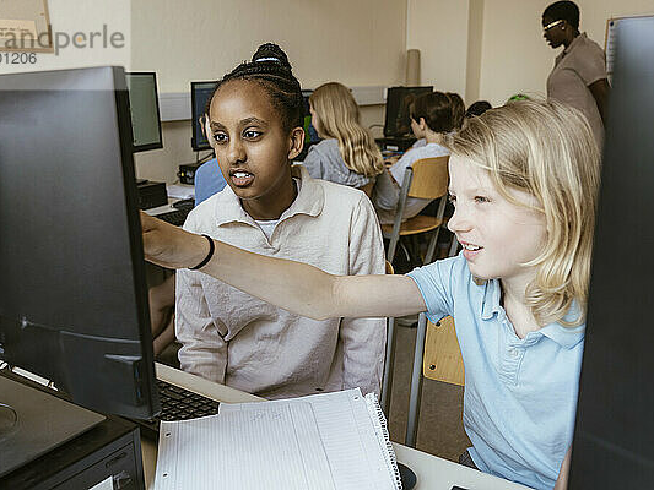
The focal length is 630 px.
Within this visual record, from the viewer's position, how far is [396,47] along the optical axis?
16.4ft

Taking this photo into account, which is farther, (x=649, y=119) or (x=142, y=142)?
(x=142, y=142)

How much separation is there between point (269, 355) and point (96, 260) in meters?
0.77

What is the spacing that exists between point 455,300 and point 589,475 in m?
0.67

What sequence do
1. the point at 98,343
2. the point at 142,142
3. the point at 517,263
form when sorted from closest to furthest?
the point at 98,343
the point at 517,263
the point at 142,142

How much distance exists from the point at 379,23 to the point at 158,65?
2306 millimetres

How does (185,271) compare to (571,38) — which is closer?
(185,271)

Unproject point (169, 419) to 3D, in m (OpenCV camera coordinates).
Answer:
(-0.21, 0.24, 0.85)

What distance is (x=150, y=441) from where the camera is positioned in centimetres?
82

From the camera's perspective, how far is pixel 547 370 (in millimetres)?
891

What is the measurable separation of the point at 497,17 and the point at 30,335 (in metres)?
5.14

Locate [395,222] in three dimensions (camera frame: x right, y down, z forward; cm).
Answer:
(33, -11, 300)

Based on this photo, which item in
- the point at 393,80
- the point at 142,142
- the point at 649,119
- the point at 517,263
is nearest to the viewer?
the point at 649,119

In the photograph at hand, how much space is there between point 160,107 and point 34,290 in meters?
2.48

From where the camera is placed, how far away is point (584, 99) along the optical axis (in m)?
3.68

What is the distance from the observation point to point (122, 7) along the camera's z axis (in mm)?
2660

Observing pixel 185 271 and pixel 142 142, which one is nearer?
pixel 185 271

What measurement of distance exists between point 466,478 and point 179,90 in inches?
105

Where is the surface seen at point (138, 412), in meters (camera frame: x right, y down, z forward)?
(-0.17, 0.15, 0.57)

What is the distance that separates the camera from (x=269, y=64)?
55.2 inches

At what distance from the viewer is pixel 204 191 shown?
196 centimetres

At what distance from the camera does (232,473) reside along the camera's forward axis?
0.74 metres

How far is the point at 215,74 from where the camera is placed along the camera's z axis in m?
3.27
